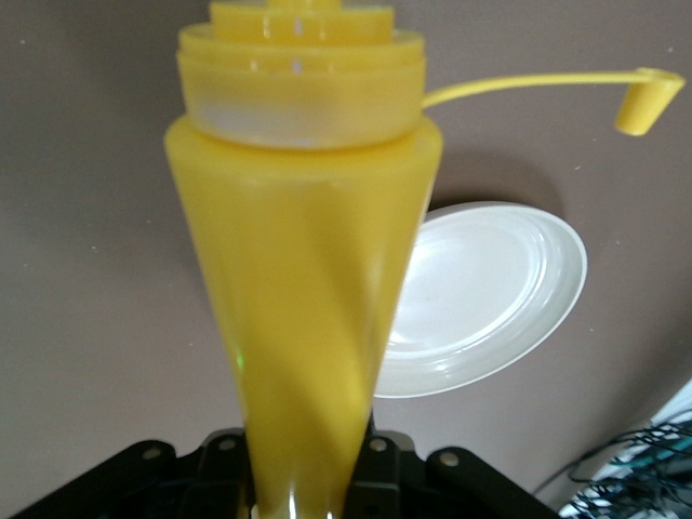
Find the distance between pixel column 11, row 314 and the camera. No need to be exact. Write numbers in words.
Answer:
Ten inches.
When you look at this picture and think about how far things are from the camera, which would you say is nearer, pixel column 484, row 133 or pixel column 216, row 393?
Answer:
Pixel column 484, row 133.
Work out how far pixel column 498, row 338 is from the camera's viewpoint. No need to be exact. Write numbers in words.
Answer:
Fourteen inches.
